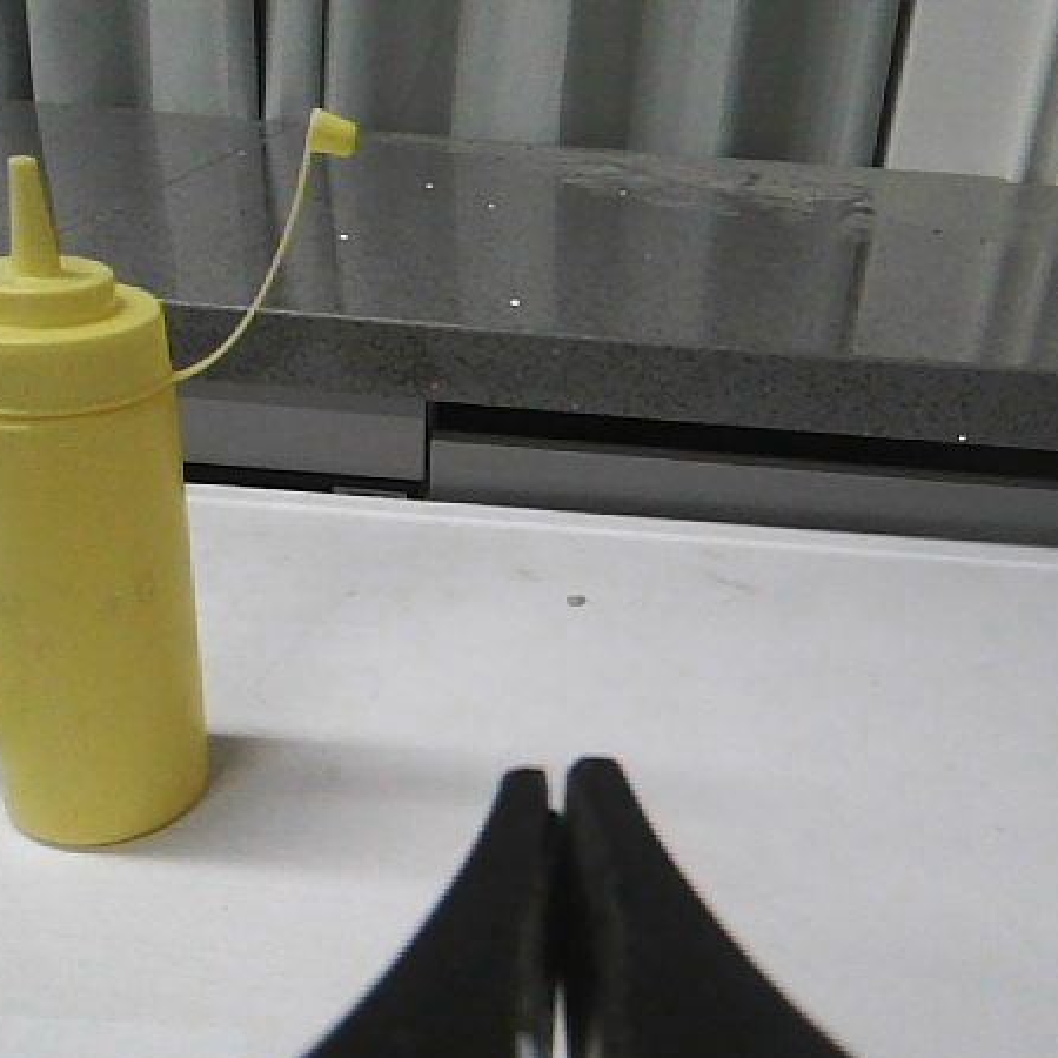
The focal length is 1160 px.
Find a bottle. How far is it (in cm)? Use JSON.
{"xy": [52, 410], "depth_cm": 29.5}
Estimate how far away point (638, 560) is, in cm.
55.8
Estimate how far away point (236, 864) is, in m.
0.357
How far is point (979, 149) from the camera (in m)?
1.094
